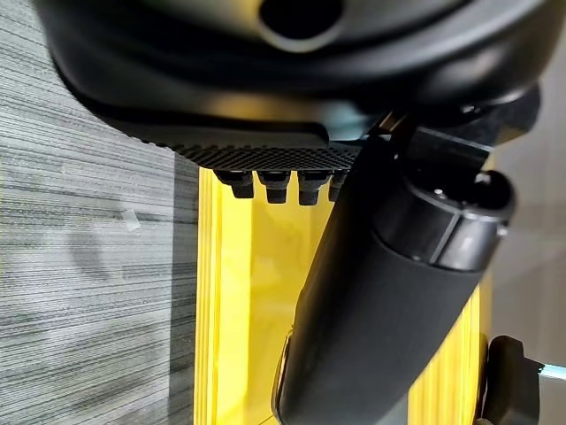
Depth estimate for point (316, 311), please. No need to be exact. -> 9 centimeters
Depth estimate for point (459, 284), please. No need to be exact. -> 7 centimeters
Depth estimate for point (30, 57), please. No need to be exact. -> 42 centimeters
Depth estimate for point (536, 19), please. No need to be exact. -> 4 centimeters
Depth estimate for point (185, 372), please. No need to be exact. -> 66 centimeters
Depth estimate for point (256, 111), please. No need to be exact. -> 6 centimeters
